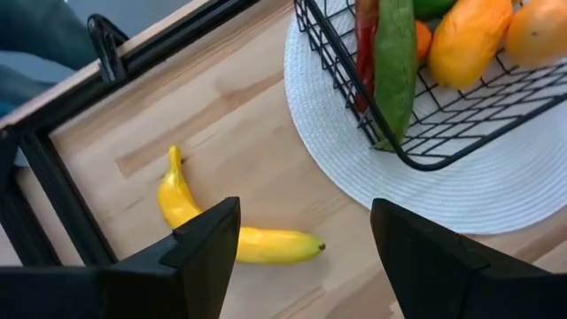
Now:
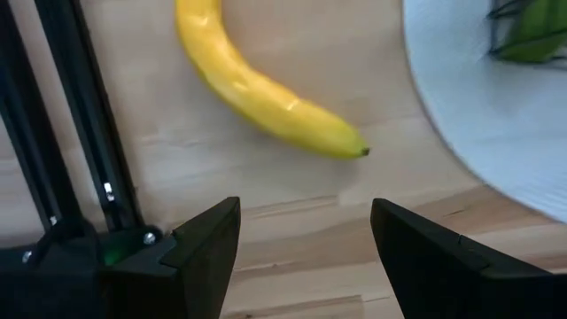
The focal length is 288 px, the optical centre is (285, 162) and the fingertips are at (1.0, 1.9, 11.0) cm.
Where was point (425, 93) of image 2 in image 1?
[345, 188]
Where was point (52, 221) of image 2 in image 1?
out of view
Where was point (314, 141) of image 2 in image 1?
[282, 256]
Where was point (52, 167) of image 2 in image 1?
out of view
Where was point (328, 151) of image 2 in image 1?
[295, 259]
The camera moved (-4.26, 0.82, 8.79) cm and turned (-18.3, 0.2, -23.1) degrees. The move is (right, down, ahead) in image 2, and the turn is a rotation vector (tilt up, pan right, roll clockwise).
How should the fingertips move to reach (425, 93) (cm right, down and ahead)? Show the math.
In image 1: (345, 188)
Lens distortion: small
With the camera's turn undone = (345, 188) rotated by (18.3, -0.2, 23.1) degrees = (348, 119)
Parallax in x = 348 − 425 = -77 px
Pixels from centre = 348 − 285 = 63 px
Depth = (focal length × move right − pixels from centre × move ahead) / parallax = (288 × (-4.26) − 63 × 8.79) / (-77) = (-1226.88 − 553.77) / (-77) = -1780.65 / (-77) = 23.1 cm
Right of the camera = (x − centre x) × depth / focal length = (425 − 285) × 23.1 / 288 = 11.2 cm
Down from the camera = (y − centre y) × depth / focal length = (93 − 162) × 23.1 / 288 = -5.5 cm
Offset = (right, down, depth) − fingertips = (11.2, -5.5, 23.1) − (1.0, 1.9, 11.0) = (10.2, -7.4, 12.1) cm
Between the fingers? no
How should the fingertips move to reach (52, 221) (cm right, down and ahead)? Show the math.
In image 1: out of view, so can't triangulate
Estimated depth ≈ 23.9 cm
Right of the camera ≈ -19.6 cm
Down from the camera ≈ 5.0 cm
Offset = (right, down, depth) − fingertips = (-19.6, 5.0, 23.9) − (1.0, 1.9, 11.0) = (-20.6, 3.1, 12.9) cm
Between the fingers? no
